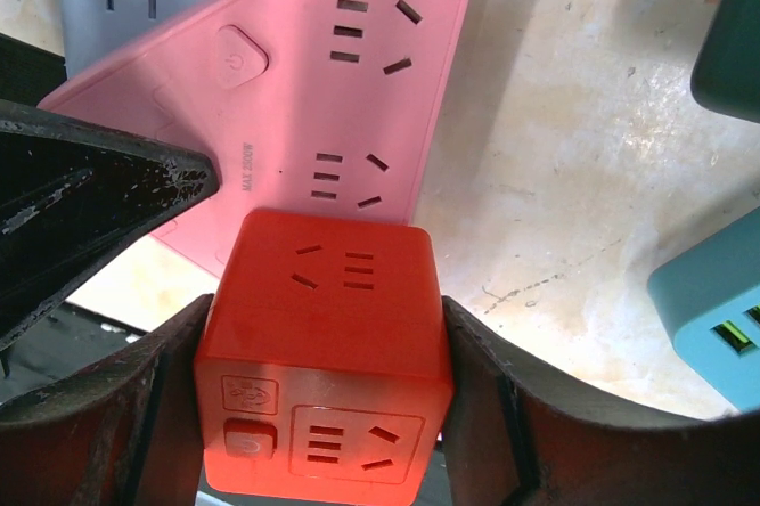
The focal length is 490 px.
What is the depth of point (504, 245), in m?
0.183
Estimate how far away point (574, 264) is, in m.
0.178
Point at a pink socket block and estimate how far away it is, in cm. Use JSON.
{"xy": [287, 79], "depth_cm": 13.1}
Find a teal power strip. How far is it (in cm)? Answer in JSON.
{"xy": [736, 292], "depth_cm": 13.7}
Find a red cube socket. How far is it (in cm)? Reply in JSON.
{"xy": [324, 383], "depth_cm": 10.8}
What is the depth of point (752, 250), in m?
0.142
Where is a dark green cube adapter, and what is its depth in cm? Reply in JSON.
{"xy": [757, 78], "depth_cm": 9.7}
